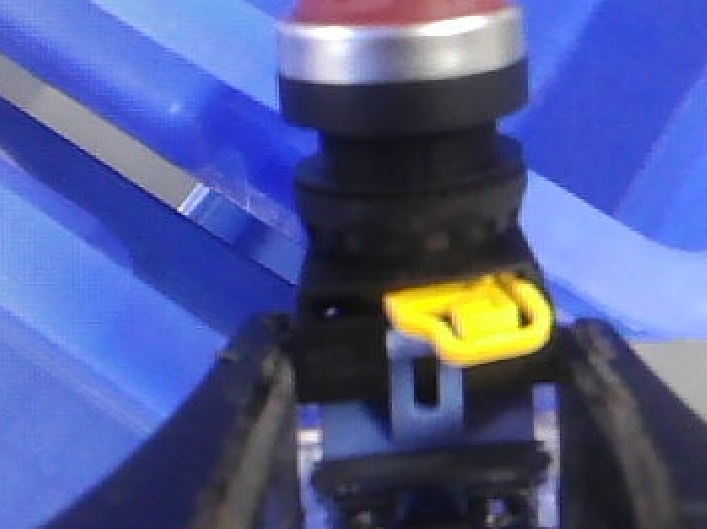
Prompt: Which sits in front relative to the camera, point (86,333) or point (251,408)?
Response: point (251,408)

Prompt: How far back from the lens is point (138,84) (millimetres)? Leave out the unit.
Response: 195

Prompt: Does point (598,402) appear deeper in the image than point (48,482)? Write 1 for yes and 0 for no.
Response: 0

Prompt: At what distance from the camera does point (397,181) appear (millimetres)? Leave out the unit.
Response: 108

